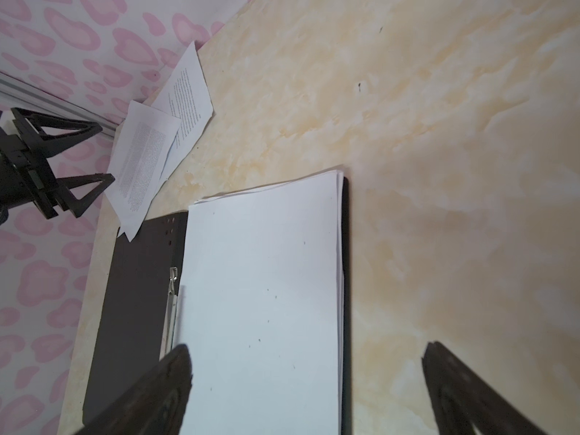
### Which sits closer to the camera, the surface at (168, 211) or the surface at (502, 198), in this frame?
Comparing the surface at (168, 211) and the surface at (502, 198), the smaller distance from the camera belongs to the surface at (502, 198).

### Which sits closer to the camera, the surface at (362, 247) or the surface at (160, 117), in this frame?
Comparing the surface at (362, 247) and the surface at (160, 117), the smaller distance from the camera belongs to the surface at (362, 247).

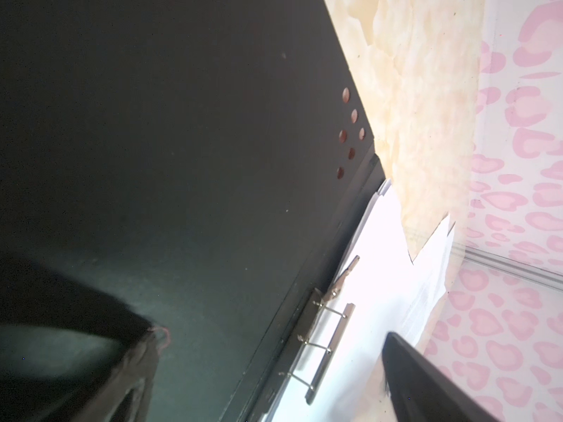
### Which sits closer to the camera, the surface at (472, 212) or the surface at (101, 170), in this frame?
Comparing the surface at (472, 212) and the surface at (101, 170), the smaller distance from the camera belongs to the surface at (101, 170).

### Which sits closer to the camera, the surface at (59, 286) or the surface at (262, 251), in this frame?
Comparing the surface at (59, 286) and the surface at (262, 251), the smaller distance from the camera belongs to the surface at (59, 286).

